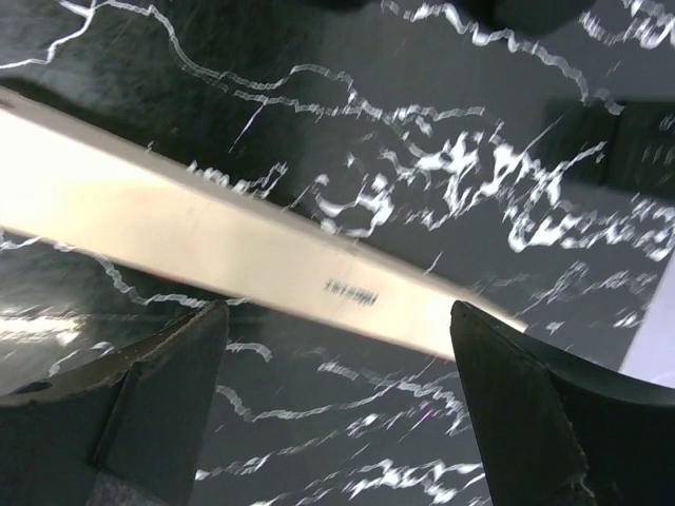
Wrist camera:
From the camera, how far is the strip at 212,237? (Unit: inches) 5.1 inches
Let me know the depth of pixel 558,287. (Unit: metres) 0.300 metres
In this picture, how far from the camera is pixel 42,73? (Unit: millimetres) 133 millimetres
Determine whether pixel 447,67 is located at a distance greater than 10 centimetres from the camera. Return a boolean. True
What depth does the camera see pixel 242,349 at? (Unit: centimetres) 20.1 centimetres
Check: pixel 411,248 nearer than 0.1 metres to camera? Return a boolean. False
